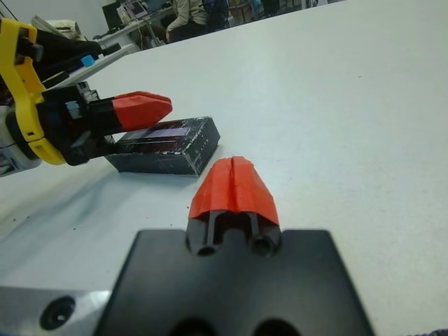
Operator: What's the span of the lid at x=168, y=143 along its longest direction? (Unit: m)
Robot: around 0.118 metres
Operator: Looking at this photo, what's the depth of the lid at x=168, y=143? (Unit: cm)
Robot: It's 18.9 centimetres away.
